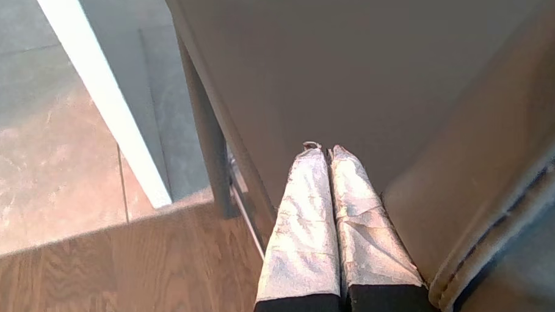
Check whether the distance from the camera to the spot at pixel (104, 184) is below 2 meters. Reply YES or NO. YES
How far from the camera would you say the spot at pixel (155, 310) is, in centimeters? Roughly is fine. Somewhere near 77 centimeters.
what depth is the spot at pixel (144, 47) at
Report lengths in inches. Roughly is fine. About 47 inches.
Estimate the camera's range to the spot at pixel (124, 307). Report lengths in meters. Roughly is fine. I'd estimate 0.77 meters.
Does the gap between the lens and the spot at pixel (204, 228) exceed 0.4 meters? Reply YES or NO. YES
